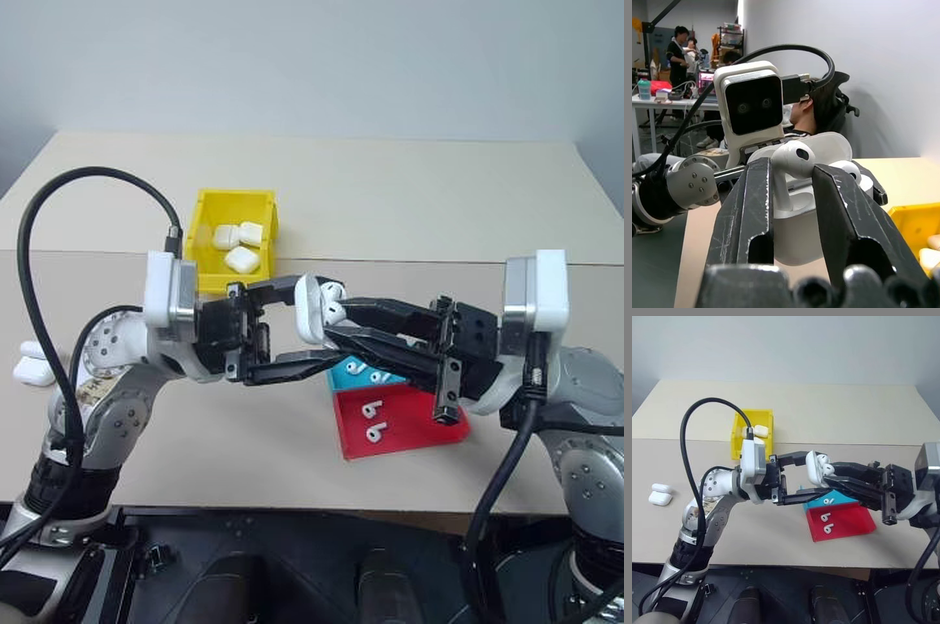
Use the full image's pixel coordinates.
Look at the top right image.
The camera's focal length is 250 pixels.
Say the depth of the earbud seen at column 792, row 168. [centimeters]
9.8 cm.
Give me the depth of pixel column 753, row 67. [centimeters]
17.6 cm.
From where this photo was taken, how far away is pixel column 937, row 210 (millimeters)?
422 mm.
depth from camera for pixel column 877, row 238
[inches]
2.4 in.
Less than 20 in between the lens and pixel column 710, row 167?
Yes.
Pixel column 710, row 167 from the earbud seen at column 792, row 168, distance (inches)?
6.8 in.
